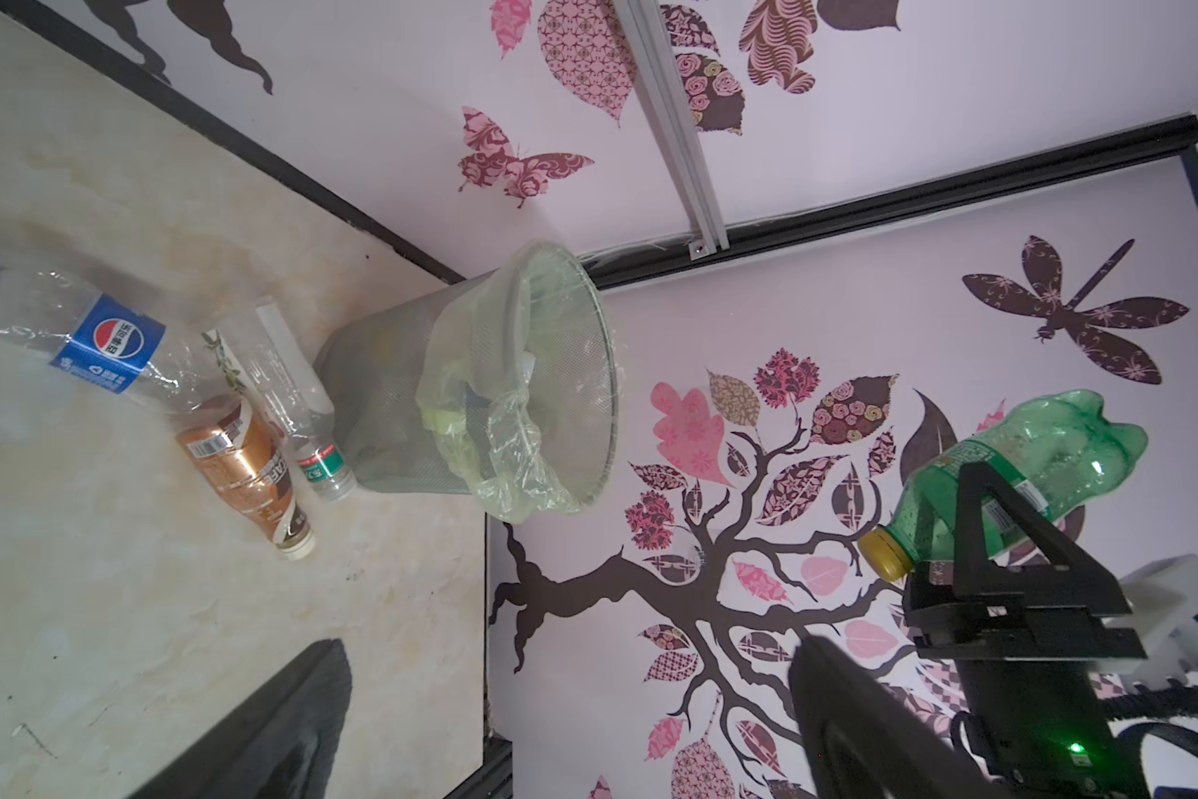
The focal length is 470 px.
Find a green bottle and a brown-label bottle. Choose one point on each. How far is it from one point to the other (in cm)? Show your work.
Green bottle: pixel (1057, 450), depth ≈ 28.7 cm
Brown-label bottle: pixel (232, 450), depth ≈ 39.6 cm
Offset in the image plane ≈ 58.2 cm
Depth offset = 39.6 - 28.7 = 10.9 cm
Total distance = √(offset in the image plane² + depth offset²) = √(58.2² + 10.9²) = 59.2 cm
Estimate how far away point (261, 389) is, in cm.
43.2
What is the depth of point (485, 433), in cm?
40.0
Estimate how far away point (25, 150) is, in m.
0.346
